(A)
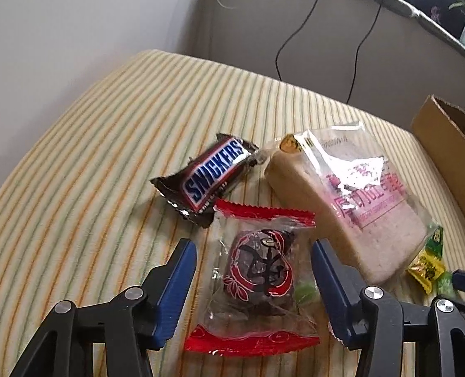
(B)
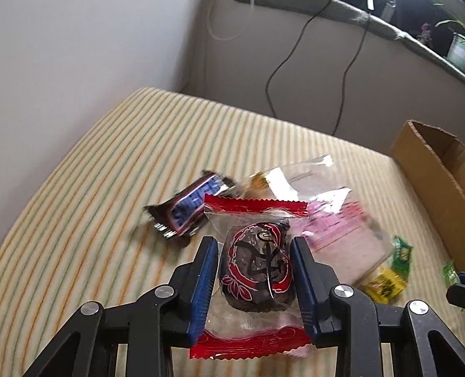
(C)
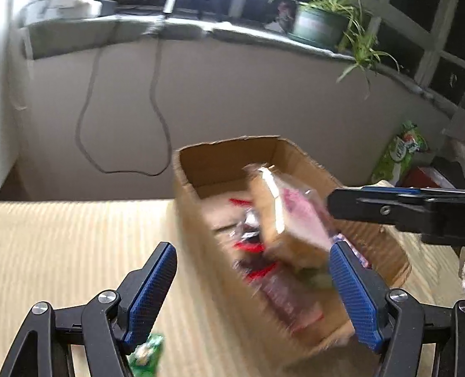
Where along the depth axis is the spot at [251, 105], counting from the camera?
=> About 59.3 cm
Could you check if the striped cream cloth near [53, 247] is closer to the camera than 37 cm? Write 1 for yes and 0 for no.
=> 1
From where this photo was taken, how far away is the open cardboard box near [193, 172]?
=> About 32.4 cm
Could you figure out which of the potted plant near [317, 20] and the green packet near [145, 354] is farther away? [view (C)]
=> The potted plant
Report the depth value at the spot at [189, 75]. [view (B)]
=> About 60.2 cm
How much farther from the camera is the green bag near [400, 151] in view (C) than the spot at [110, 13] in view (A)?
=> 54.9 cm
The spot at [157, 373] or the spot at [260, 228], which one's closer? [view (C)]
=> The spot at [157, 373]
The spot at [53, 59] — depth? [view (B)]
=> About 16.7 cm
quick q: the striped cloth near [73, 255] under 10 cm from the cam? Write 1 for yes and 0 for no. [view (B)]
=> 0
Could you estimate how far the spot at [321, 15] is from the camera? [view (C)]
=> About 51.0 cm
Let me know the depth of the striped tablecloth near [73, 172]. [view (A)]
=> About 14.6 cm
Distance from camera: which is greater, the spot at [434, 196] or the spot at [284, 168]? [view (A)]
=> The spot at [434, 196]
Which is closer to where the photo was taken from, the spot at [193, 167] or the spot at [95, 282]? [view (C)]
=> The spot at [95, 282]
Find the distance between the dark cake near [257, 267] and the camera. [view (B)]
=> About 10.3 cm
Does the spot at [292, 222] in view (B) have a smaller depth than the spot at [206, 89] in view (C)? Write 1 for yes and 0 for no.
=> 1
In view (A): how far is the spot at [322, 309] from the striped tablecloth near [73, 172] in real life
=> About 17.5 cm
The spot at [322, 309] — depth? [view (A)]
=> About 12.3 cm
